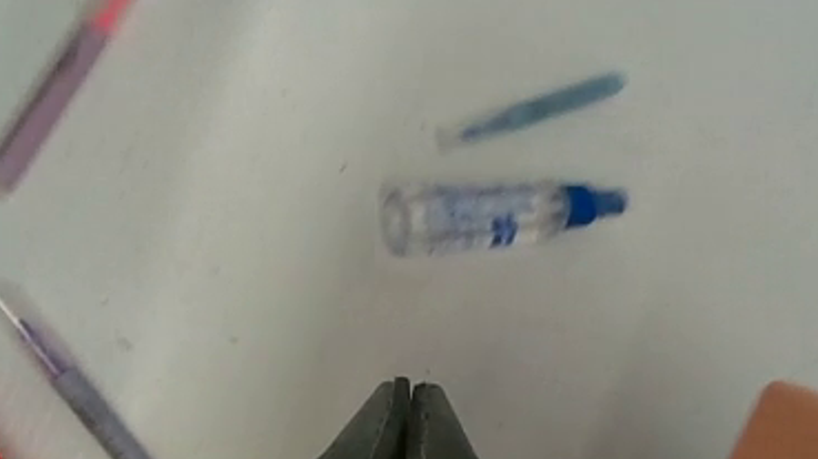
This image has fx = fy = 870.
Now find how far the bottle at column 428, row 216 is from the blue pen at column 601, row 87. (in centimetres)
14.2 cm.

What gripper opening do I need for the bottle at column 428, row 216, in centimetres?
3.2 cm.

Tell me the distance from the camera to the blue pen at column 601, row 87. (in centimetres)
47.0 cm.

